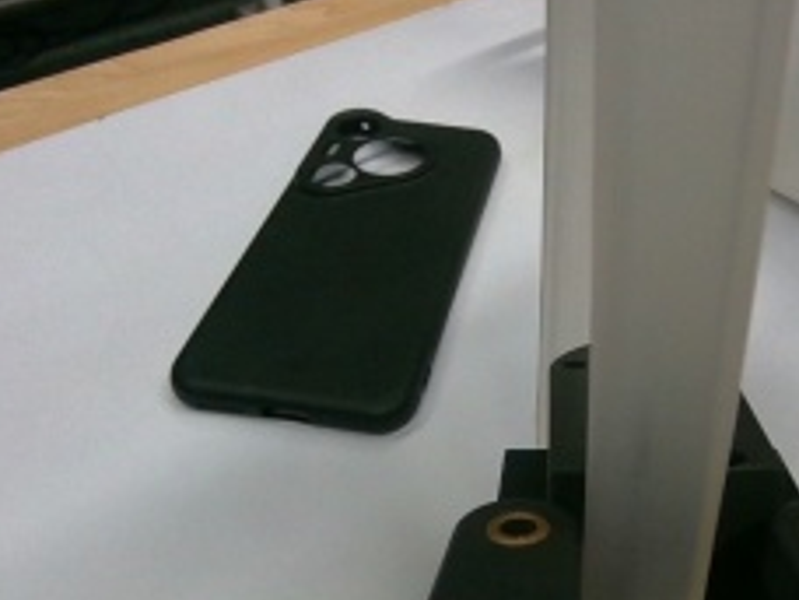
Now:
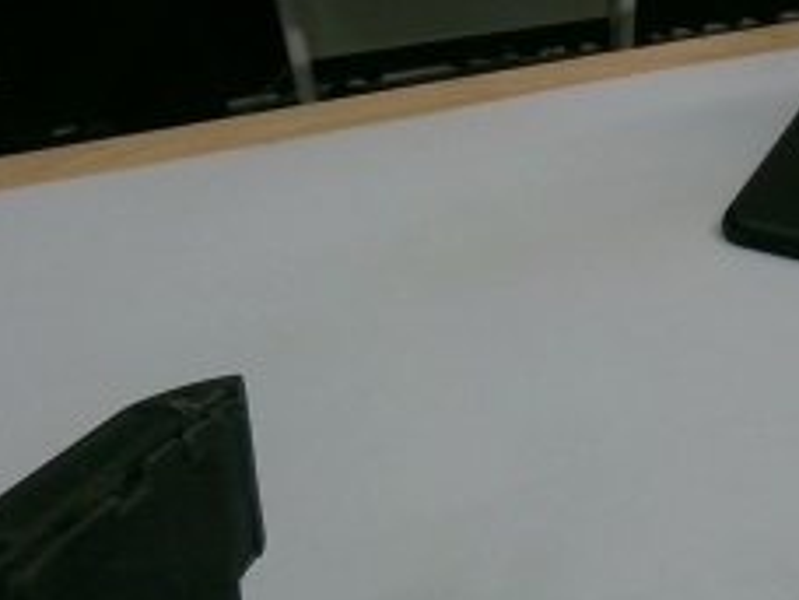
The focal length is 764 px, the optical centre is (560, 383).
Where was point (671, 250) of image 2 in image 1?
[101, 439]
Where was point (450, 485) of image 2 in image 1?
out of view
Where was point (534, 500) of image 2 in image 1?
out of view
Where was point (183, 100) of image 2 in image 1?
out of view
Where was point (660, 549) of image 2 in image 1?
out of view
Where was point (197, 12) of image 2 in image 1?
out of view
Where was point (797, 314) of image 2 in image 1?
[249, 518]
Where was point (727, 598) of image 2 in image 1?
out of view
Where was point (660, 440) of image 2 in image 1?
out of view
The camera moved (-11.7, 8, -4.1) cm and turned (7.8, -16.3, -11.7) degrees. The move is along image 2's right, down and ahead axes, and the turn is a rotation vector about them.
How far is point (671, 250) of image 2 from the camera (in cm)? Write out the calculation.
In image 1: (101, 439)
Lens distortion: small
With the camera's turn undone = (101, 439) rotated by (-7.8, 16.3, 11.7) degrees = (344, 468)
Disparity in x = 344 - 671 = -327 px
Pixels from centre = 344 - 560 = -216 px
Depth = (focal length × move right - pixels from centre × move ahead) / disparity = (764 × (-11.7) - (-216) × (-4.1)) / (-327) = (-8938.8 - 885.6) / (-327) = -9824.4 / (-327) = 30.0 cm
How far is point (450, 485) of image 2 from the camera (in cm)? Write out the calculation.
In image 1: out of view, so can't triangulate
Depth by eye ≈ 20.6 cm
